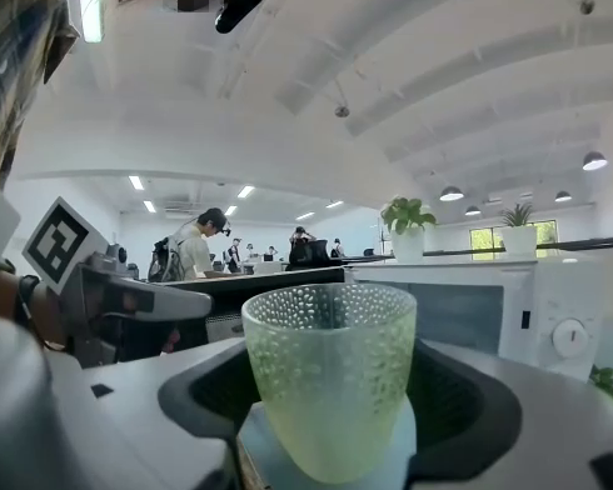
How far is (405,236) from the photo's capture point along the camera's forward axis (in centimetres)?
33.8

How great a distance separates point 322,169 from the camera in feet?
11.866

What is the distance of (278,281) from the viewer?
13.29 inches

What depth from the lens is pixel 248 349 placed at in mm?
72

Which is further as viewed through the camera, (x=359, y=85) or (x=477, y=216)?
(x=477, y=216)

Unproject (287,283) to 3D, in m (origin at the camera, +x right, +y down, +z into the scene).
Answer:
(-0.036, 0.070, 0.344)

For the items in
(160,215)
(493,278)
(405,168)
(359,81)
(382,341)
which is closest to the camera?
(382,341)

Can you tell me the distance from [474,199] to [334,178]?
404.9 centimetres

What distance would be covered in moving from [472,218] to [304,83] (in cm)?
564.1

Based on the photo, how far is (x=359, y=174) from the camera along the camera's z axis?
4.088 meters

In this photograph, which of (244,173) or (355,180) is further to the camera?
(355,180)

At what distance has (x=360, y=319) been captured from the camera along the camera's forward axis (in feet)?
0.312

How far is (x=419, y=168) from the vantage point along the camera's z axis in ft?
13.463

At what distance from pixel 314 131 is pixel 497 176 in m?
4.518

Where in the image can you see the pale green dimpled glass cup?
[329, 370]

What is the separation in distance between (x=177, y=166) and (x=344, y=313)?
124.42 inches

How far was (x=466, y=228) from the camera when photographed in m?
4.519

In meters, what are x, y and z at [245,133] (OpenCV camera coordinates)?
(-1.020, -1.802, 2.806)
